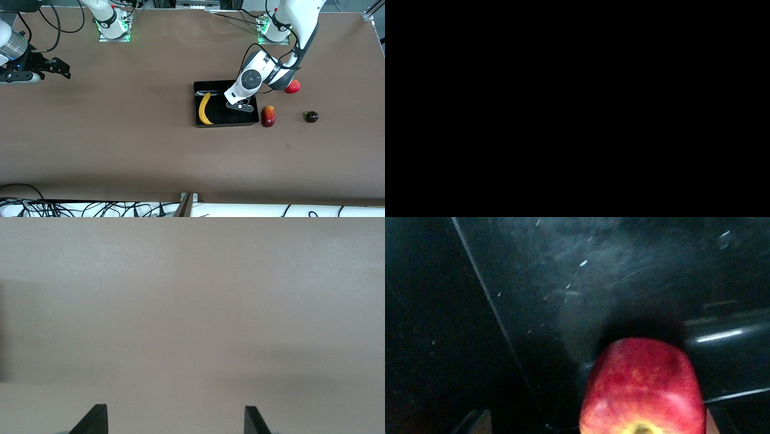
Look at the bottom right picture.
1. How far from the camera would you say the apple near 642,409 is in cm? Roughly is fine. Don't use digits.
Eighteen centimetres
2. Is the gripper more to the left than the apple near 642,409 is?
Yep
